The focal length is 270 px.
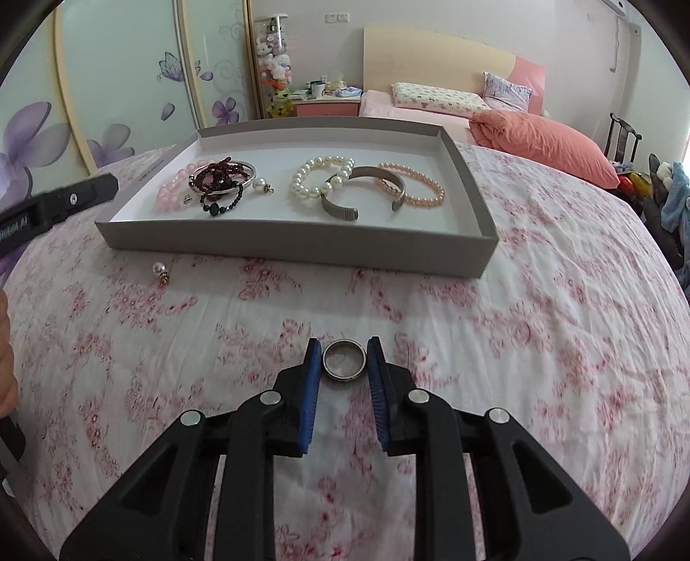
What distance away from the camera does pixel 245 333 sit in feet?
0.44

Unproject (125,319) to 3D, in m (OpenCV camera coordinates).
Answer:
(-0.153, 0.028, 0.138)

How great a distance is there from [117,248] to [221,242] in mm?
144

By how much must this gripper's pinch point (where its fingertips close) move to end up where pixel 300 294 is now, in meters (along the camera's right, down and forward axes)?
(-0.027, -0.028, 0.023)

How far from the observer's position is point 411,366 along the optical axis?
12.3cm

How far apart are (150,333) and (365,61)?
2122mm

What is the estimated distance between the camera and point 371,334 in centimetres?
13.5

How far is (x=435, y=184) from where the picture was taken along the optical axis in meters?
0.22

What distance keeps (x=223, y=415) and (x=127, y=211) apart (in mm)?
255

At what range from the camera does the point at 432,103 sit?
51.67 inches

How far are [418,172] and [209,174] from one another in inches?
8.00

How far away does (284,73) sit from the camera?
1.49m

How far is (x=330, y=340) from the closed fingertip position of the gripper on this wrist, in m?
0.01

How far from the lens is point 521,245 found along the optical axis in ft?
0.58

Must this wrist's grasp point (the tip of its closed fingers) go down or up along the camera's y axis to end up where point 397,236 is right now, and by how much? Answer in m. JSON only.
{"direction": "up", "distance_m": 0.059}

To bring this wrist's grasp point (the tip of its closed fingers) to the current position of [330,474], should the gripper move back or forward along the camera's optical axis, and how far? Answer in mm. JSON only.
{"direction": "back", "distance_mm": 38}

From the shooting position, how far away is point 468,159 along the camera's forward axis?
0.28 meters

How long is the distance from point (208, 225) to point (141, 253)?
9.9 cm

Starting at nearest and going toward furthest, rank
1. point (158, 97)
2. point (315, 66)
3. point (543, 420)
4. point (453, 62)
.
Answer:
point (543, 420) < point (158, 97) < point (453, 62) < point (315, 66)

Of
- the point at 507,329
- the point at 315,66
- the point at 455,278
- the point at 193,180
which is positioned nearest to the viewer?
the point at 507,329

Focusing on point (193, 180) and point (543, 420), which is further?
point (193, 180)

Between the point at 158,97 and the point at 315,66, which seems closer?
the point at 158,97

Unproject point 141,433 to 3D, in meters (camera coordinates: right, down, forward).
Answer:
(-0.109, 0.082, 0.093)

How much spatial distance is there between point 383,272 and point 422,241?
0.04 meters

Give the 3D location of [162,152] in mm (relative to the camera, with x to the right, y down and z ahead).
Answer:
(-318, -222, 344)

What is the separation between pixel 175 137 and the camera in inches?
41.10

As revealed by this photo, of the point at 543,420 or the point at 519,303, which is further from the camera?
the point at 519,303
